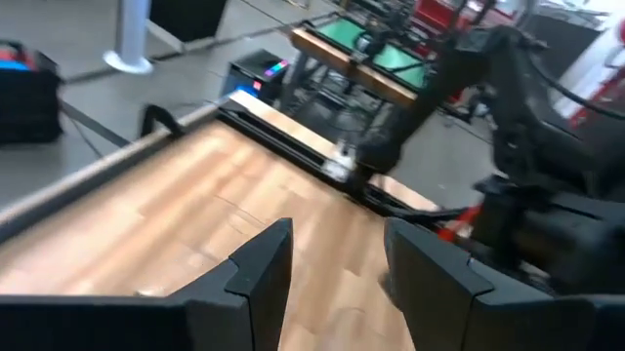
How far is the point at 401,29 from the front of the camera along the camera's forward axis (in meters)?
1.751

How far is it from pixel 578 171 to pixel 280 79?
6.277 ft

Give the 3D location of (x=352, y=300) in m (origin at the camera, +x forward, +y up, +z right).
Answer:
(0.533, -0.207, 0.063)

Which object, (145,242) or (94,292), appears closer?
(94,292)

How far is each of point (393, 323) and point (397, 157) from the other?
31.7 cm

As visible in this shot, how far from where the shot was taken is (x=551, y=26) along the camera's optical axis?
4049 mm

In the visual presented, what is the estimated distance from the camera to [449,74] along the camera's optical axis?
0.493m

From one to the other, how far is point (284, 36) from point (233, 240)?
4514mm

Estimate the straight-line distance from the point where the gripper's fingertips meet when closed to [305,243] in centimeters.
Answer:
48.7

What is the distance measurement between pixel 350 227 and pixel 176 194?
34.6 centimetres

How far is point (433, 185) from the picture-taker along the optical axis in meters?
2.961

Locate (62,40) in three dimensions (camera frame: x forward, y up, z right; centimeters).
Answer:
(226.7, 100.0, -182.2)

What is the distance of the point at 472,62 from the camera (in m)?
0.460

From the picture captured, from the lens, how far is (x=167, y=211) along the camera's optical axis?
1.682ft

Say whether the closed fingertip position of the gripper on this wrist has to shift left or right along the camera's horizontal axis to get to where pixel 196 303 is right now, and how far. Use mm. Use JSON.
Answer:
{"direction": "left", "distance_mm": 23}

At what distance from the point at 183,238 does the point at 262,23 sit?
462.9 centimetres

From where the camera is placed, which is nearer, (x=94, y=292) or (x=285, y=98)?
(x=94, y=292)

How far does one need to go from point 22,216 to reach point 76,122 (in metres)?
1.689

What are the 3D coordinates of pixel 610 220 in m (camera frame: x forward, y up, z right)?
(0.223, -0.030, 0.211)

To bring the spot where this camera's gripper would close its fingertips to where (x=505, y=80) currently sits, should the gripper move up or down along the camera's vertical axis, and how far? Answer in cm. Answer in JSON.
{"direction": "up", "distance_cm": 13.1}

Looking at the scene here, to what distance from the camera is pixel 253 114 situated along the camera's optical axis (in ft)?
2.659

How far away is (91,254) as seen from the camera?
0.414m

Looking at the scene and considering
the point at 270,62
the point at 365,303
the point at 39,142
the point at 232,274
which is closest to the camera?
the point at 232,274

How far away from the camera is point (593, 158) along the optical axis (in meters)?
0.291

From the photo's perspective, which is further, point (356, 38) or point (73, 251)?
point (356, 38)

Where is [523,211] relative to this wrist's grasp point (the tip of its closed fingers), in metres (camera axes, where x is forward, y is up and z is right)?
(0.169, -0.010, 0.176)

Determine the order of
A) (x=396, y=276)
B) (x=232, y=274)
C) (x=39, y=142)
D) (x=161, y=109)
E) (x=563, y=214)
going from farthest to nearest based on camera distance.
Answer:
1. (x=39, y=142)
2. (x=161, y=109)
3. (x=563, y=214)
4. (x=396, y=276)
5. (x=232, y=274)
